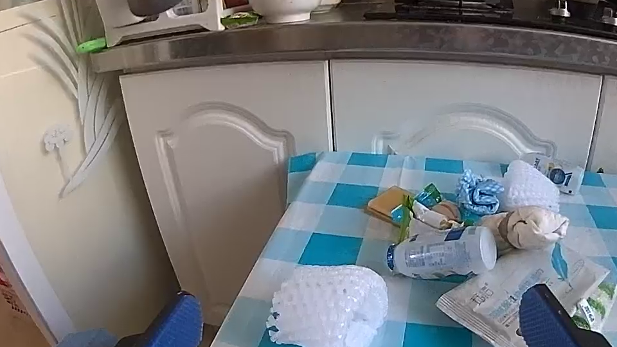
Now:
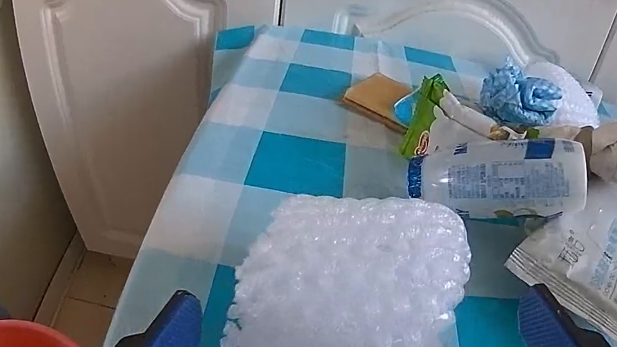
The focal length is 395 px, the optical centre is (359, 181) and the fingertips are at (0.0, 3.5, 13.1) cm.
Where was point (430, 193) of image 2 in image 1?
[398, 264]
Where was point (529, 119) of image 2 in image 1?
[478, 211]
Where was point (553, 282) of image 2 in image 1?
[464, 314]
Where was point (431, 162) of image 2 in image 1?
[400, 246]
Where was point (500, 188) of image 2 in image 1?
[432, 259]
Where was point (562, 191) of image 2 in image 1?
[465, 259]
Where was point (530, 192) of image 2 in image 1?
[447, 260]
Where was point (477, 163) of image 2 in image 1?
[419, 246]
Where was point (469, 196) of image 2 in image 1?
[416, 265]
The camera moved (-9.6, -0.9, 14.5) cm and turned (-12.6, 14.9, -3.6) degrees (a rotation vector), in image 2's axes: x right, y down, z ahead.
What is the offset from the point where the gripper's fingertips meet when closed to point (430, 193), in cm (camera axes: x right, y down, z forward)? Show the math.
Same point in image 1: (398, 264)
Lens distortion: small
Corrected for the turn = (398, 264) rotated by (12.6, -14.9, 3.6) degrees = (292, 175)
Disparity in x = 292 − 430 = -138 px
Pixels from centre = 292 − 359 = -67 px
Depth = (focal length × move right − pixels from centre × move ahead) / disparity = (395 × (-9.6) − (-67) × 14.5) / (-138) = (-3792 − (-971.5)) / (-138) = -2820.5 / (-138) = 20.4 cm
Right of the camera = (x − centre x) × depth / focal length = (430 − 359) × 20.4 / 395 = 3.7 cm
Down from the camera = (y − centre y) × depth / focal length = (193 − 181) × 20.4 / 395 = 0.6 cm
Offset = (right, down, depth) − fingertips = (3.7, 0.6, 20.4) − (0.0, 3.5, 13.1) = (3.7, -2.9, 7.3) cm
Would the fingertips close on that exact spot? no
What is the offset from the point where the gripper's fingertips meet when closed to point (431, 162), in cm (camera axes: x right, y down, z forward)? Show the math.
Same point in image 1: (400, 246)
Lens distortion: small
Corrected for the turn = (400, 246) rotated by (12.6, -14.9, 3.6) degrees = (295, 157)
Disparity in x = 295 − 431 = -136 px
Pixels from centre = 295 − 359 = -64 px
Depth = (focal length × move right − pixels from centre × move ahead) / disparity = (395 × (-9.6) − (-64) × 14.5) / (-136) = (-3792 − (-928)) / (-136) = -2864 / (-136) = 21.1 cm
Right of the camera = (x − centre x) × depth / focal length = (431 − 359) × 21.1 / 395 = 3.8 cm
Down from the camera = (y − centre y) × depth / focal length = (162 − 181) × 21.1 / 395 = -1.0 cm
Offset = (right, down, depth) − fingertips = (3.8, -1.0, 21.1) − (0.0, 3.5, 13.1) = (3.8, -4.5, 8.0) cm
Would the fingertips close on that exact spot? no
